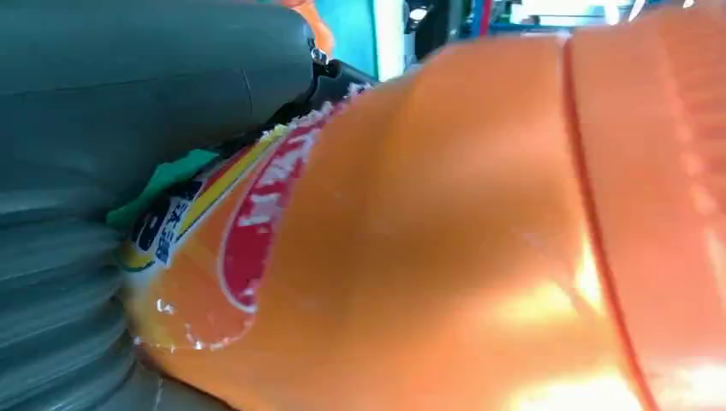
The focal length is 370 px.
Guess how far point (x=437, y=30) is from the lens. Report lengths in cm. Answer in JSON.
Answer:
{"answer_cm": 96.7}
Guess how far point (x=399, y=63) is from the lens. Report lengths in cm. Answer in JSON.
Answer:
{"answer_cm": 84.7}
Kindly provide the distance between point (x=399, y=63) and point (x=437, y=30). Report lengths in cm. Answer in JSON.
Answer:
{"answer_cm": 21.4}
